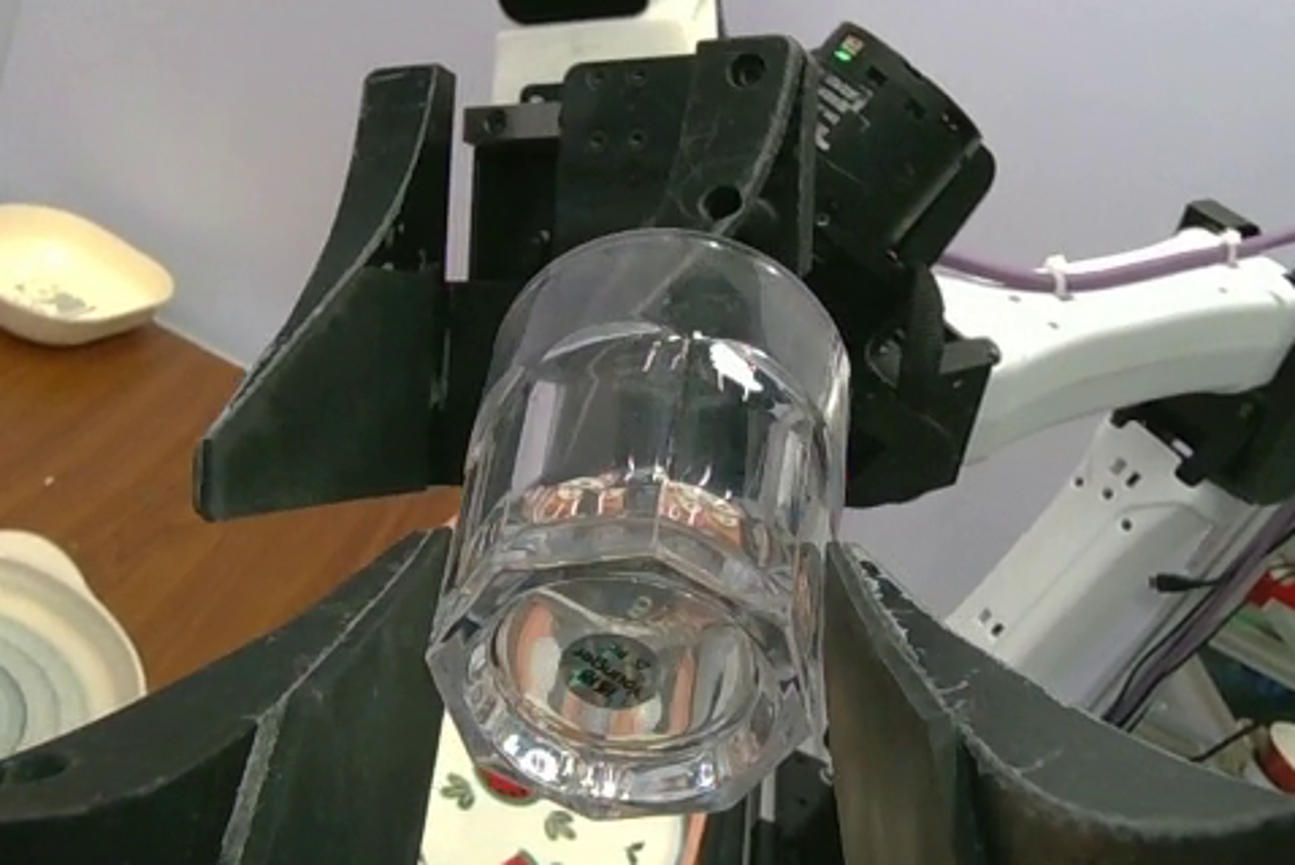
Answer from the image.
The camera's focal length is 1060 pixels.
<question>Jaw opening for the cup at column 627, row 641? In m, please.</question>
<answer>Looks like 0.050 metres.</answer>
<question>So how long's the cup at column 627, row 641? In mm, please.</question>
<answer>I'd say 88 millimetres.</answer>
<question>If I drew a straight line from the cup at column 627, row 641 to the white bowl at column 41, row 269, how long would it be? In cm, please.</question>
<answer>I'd say 81.1 centimetres.</answer>
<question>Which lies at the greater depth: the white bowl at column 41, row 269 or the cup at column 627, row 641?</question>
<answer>The white bowl is the farther one.</answer>
